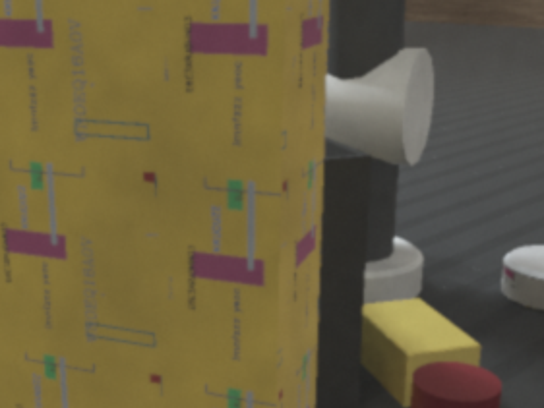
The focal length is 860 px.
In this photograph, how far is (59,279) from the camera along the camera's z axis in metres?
0.33

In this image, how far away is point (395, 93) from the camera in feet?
2.21

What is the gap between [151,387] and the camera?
0.33 meters

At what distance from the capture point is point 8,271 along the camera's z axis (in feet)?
1.11

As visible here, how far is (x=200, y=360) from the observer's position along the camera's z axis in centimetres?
32.0

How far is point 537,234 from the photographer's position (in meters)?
0.94

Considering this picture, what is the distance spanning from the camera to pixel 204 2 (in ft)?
0.93

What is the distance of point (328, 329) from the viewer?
20.88 inches
